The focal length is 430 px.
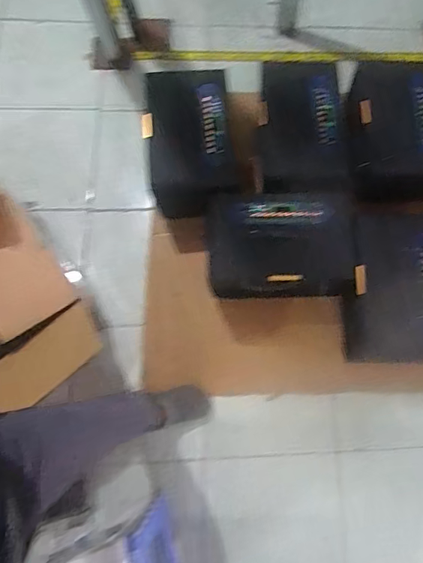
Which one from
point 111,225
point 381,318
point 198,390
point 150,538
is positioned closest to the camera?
point 150,538

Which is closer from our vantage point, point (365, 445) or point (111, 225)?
point (365, 445)

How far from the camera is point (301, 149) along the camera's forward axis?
1.29 metres

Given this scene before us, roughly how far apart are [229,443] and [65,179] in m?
1.00

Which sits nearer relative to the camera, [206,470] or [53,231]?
[206,470]

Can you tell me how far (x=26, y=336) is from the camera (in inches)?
47.84

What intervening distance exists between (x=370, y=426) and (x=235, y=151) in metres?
0.94

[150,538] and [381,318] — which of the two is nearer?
[150,538]

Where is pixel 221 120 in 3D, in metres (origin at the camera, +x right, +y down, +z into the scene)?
(0.042, -0.501, 1.290)

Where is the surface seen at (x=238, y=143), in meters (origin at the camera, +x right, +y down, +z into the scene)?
(0.094, -0.434, 1.301)

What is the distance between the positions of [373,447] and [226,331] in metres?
0.57

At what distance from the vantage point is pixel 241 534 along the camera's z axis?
4.113ft

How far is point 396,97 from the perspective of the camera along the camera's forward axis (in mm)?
1244

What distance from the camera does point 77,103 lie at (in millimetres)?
1585

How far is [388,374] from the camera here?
127.5cm

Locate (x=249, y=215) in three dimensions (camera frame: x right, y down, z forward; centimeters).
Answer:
(12.1, -19.8, 122.6)

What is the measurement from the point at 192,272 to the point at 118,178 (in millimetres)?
408

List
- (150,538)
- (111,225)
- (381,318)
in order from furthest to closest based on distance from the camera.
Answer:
(111,225)
(381,318)
(150,538)

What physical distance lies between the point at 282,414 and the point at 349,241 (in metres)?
0.57

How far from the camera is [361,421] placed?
4.226 feet

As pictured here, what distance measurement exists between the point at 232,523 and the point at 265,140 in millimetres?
1104

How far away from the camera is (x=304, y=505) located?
126.3 cm

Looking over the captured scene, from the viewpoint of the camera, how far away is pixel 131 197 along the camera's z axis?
4.881 feet
